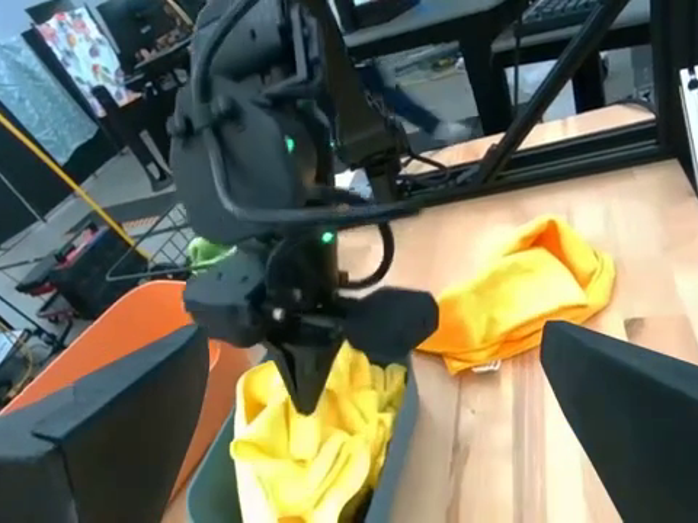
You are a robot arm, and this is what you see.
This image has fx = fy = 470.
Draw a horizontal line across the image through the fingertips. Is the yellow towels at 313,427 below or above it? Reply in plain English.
In the image, the yellow towels at 313,427 is below the fingertips.

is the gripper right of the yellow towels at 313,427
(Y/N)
Y.

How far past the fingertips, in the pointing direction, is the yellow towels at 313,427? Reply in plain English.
The approach depth from the fingertips to the yellow towels at 313,427 is about 197 millimeters.

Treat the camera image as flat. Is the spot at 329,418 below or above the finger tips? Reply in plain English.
In the camera image, the spot at 329,418 is below the finger tips.

